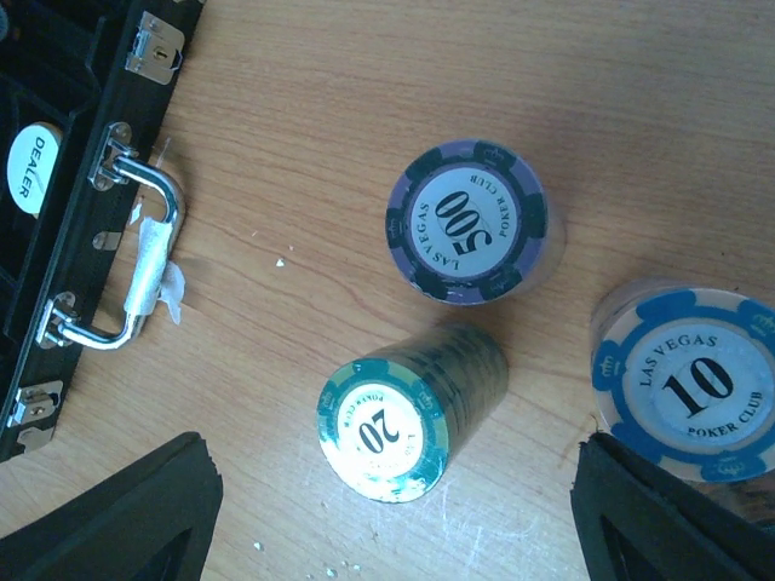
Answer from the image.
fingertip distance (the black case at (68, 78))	11.2 inches
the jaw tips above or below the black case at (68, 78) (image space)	below
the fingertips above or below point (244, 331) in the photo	below
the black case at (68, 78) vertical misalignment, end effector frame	2.6 inches up
